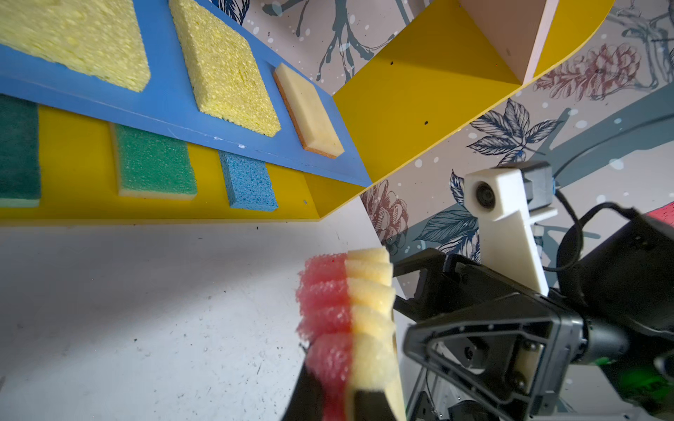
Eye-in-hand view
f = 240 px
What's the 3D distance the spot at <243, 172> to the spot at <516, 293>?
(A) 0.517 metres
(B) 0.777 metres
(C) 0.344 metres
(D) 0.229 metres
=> C
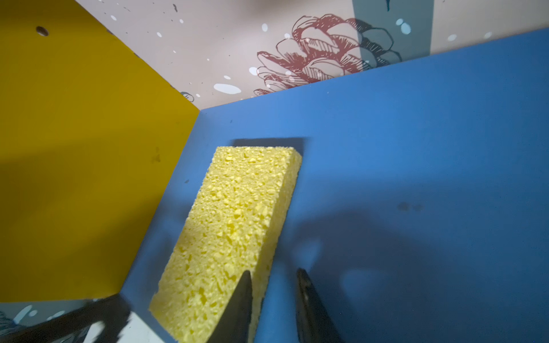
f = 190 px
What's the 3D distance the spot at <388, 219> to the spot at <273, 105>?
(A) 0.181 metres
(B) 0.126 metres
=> B
